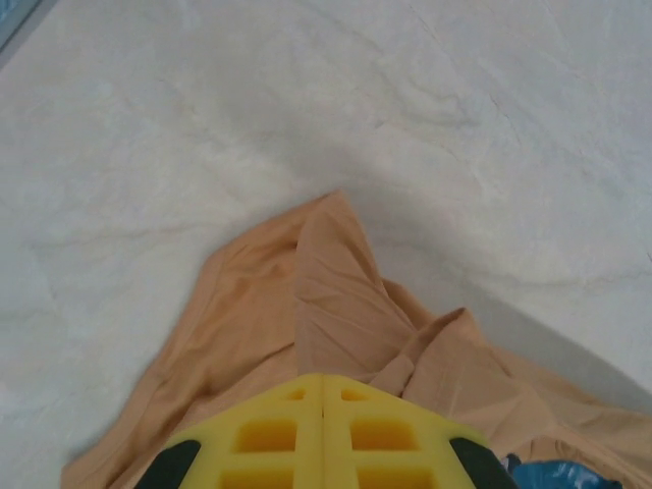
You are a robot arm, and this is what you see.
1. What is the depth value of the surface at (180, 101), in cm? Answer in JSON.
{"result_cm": 30.2}
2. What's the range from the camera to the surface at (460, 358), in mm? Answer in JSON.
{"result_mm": 274}
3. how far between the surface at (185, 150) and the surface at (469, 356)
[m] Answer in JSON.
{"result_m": 0.253}
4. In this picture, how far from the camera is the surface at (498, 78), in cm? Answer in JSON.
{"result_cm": 34.0}
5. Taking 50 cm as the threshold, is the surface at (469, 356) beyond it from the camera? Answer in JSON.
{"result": false}
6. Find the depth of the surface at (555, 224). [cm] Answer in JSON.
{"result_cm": 33.0}
